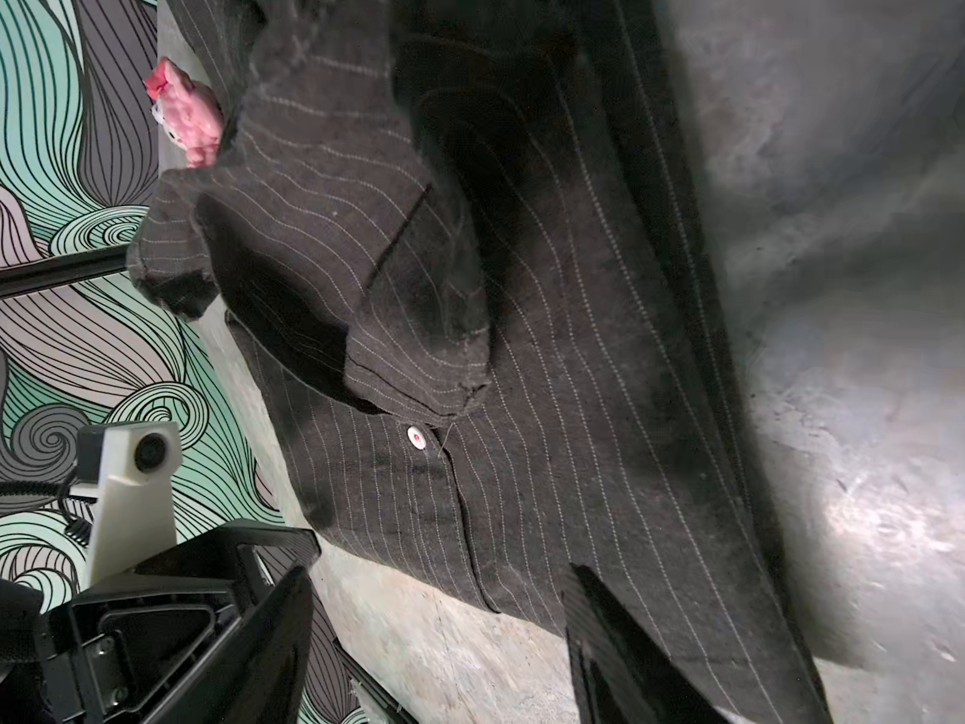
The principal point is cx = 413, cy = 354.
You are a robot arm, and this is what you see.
### Work out the vector from the gripper's fingertips to the small pink toy, giving x, y, z in centimeters along the camera axes x right, y up, z backward.
(-15.5, 19.4, -16.3)

